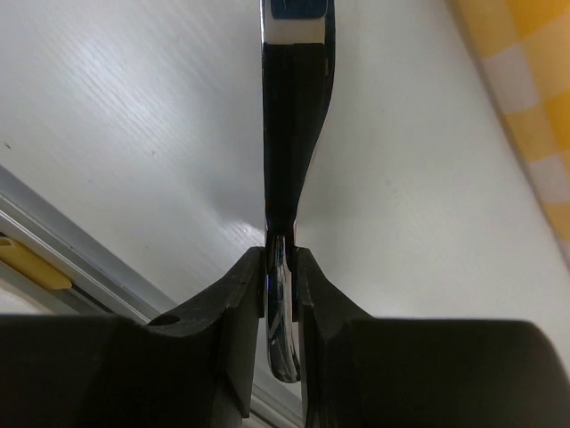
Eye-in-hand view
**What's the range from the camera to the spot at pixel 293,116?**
4 inches

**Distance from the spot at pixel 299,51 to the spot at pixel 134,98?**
3 inches

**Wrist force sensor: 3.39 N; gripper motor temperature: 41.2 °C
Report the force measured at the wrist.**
The wrist force sensor reads 3.39 N.

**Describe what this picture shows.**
A black gripper holds a long, shiny, dark object above a pale surface, with a yellow and white checkered item at the right and a metallic edge with something yellow at the lower left.

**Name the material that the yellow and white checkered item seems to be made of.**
Cloth, by the look of it

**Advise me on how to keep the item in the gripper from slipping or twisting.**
Keep a firm, steady grip on it and move slowly, since it is long, narrow and smooth.

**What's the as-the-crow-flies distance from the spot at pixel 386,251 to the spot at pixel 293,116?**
4 inches

